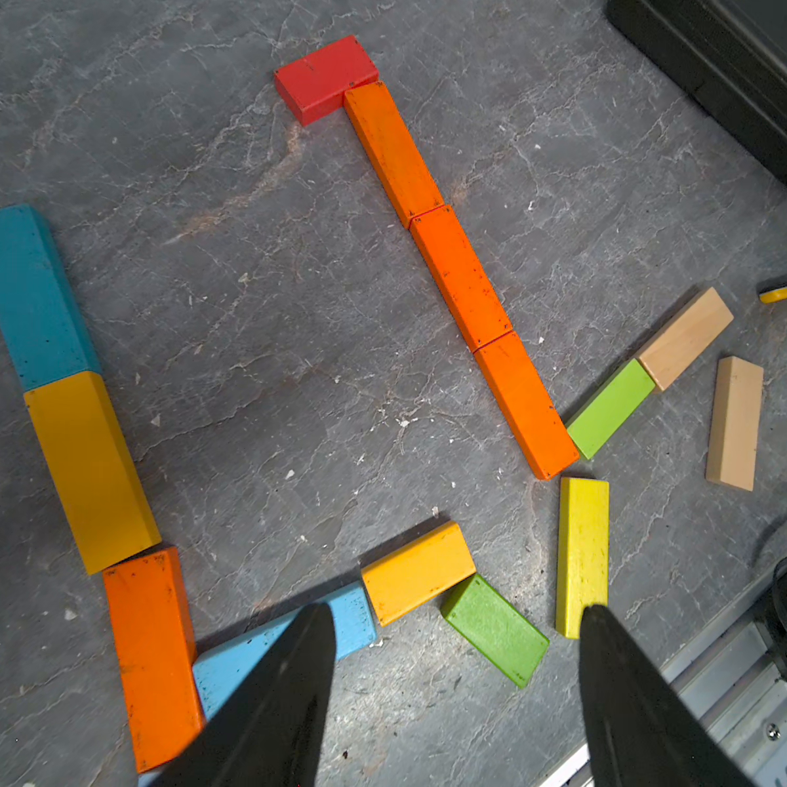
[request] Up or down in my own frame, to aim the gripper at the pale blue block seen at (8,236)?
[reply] It's up.
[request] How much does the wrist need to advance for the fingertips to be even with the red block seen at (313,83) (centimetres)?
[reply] Approximately 26.7 cm.
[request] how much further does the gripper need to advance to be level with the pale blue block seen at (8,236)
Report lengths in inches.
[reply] 6.6 in from the fingertips.
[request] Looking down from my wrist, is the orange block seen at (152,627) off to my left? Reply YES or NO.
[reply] YES
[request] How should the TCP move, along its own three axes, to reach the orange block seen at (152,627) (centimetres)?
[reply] Move 14.5 cm to the left, 10.7 cm down and 7.7 cm forward.
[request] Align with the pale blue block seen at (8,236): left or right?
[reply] Left for the pale blue block seen at (8,236).
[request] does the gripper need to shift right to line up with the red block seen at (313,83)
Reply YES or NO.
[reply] NO
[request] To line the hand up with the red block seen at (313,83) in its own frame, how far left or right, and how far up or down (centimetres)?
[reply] In the tool frame, pointing the fingers straight at the red block seen at (313,83) calls for a shift of 8.8 cm to the left and 12.0 cm up.
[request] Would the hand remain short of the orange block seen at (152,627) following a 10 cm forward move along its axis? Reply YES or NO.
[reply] NO
